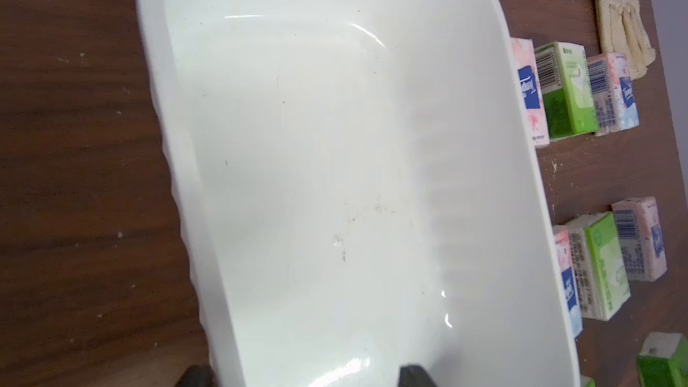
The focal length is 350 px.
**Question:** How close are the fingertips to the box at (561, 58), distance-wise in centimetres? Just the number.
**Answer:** 32

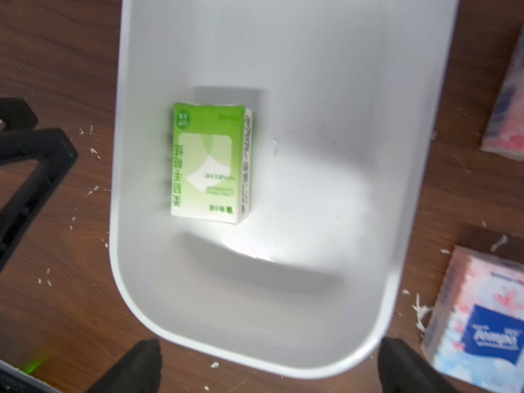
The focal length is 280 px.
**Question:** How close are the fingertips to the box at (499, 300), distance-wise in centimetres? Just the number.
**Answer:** 16

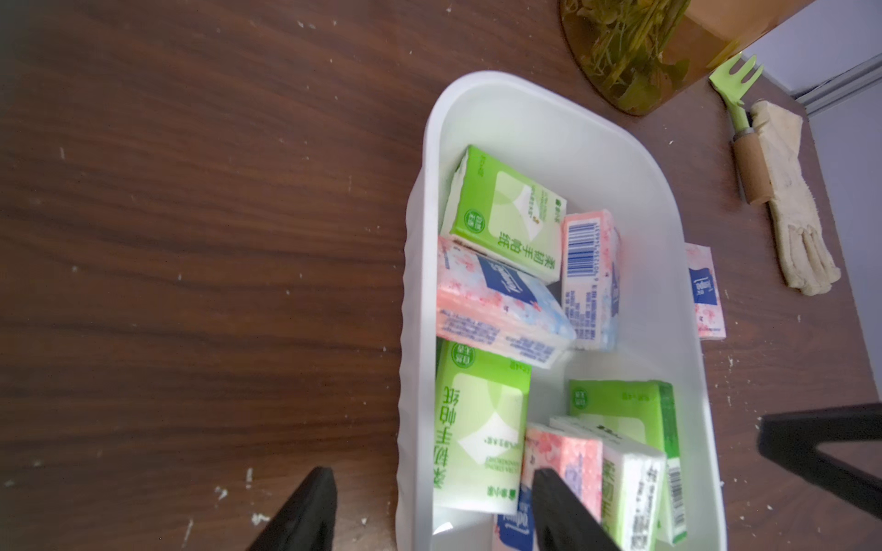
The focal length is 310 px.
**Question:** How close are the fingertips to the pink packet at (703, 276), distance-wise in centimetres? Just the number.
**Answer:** 28

